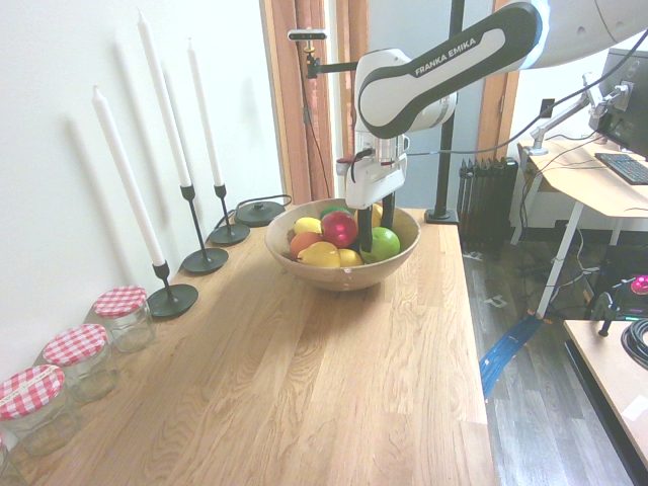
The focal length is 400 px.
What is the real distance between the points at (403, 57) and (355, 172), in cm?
19.6
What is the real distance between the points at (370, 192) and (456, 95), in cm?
20.4
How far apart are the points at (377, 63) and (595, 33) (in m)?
0.303
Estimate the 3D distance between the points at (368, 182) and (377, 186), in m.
0.040
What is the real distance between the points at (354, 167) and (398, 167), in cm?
16.4
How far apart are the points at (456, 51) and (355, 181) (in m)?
0.252
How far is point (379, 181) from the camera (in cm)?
72.3
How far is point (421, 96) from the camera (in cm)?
52.8
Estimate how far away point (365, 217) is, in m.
0.734
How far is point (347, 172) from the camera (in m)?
0.682
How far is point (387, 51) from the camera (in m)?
0.644
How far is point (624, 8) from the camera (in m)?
0.418
